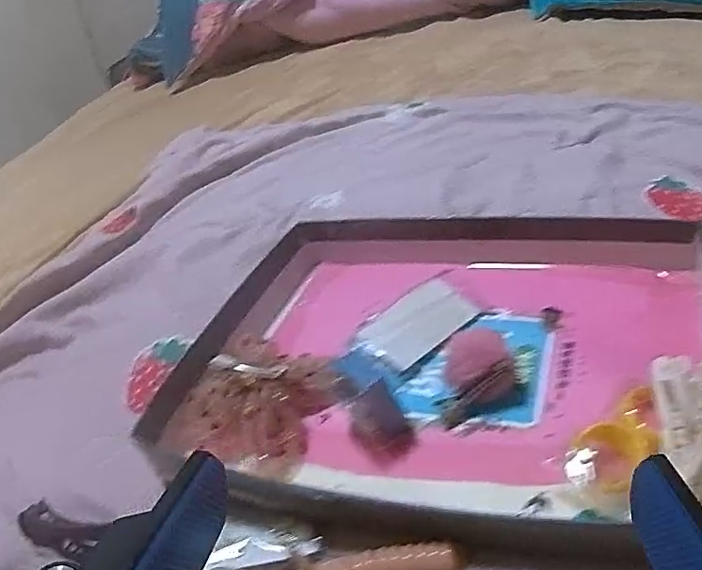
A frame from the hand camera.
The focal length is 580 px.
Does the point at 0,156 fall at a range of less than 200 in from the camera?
Yes.

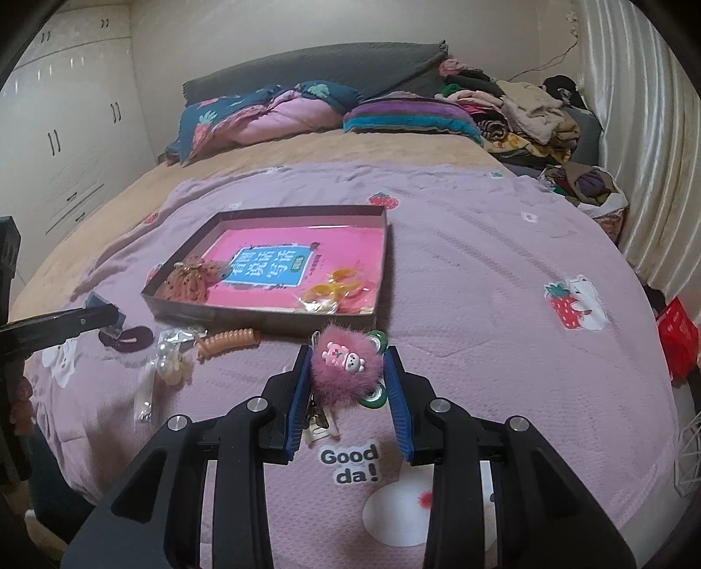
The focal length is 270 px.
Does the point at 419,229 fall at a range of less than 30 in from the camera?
Yes.

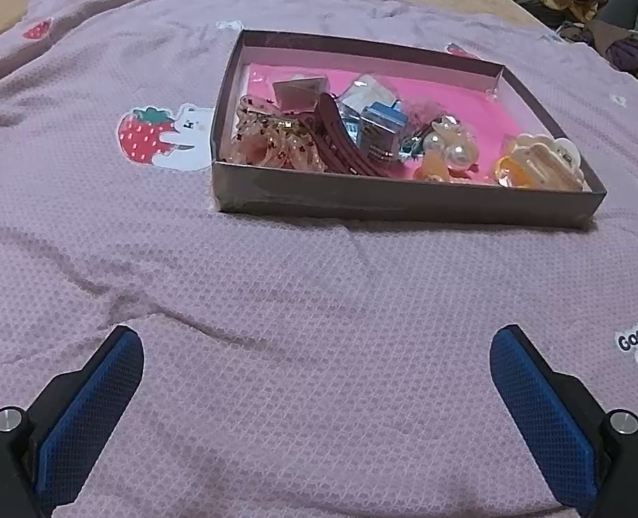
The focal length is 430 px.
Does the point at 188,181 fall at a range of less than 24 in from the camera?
Yes.

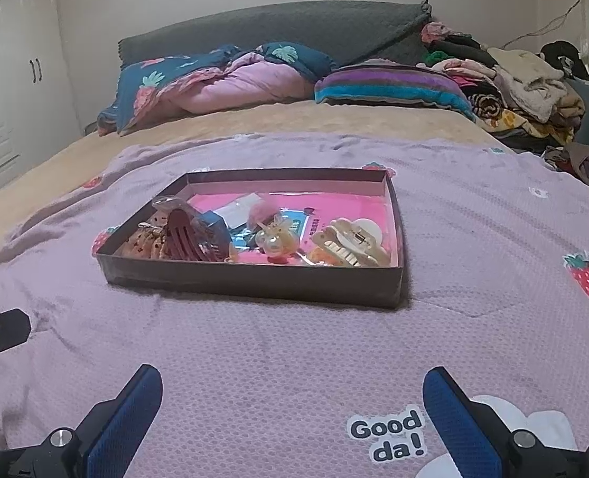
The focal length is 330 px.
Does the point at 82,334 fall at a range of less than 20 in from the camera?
Yes.

